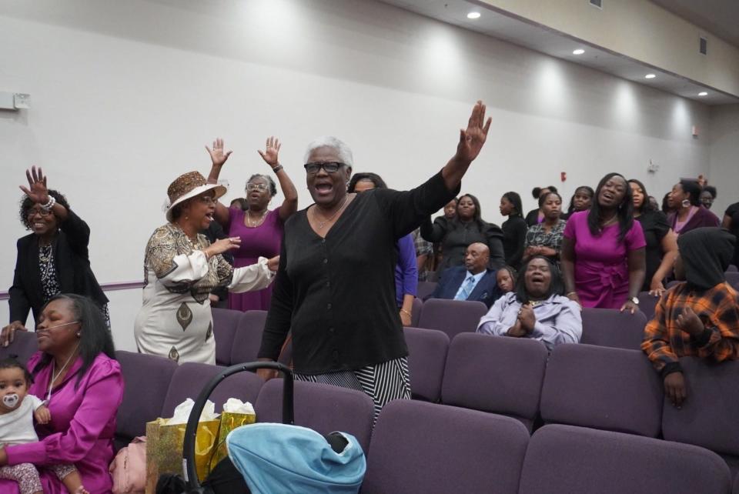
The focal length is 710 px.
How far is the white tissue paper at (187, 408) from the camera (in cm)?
218.9
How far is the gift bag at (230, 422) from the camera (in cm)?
216.6
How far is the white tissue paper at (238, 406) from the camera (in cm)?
222.3
